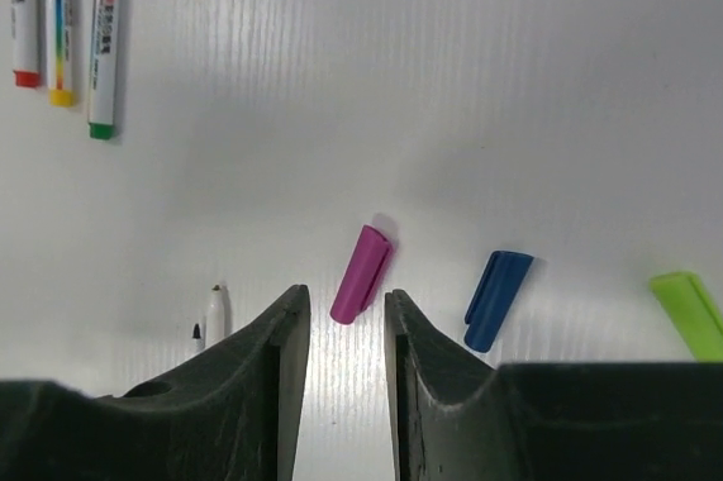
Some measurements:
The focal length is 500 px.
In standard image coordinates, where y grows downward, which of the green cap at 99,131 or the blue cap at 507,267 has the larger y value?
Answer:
the blue cap
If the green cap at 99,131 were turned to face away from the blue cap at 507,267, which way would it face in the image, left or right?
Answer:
left
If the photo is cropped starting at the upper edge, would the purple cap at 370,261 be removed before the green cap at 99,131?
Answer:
no
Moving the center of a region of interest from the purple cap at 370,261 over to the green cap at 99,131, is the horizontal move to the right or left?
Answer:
left
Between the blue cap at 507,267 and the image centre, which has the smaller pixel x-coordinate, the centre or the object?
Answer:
the centre
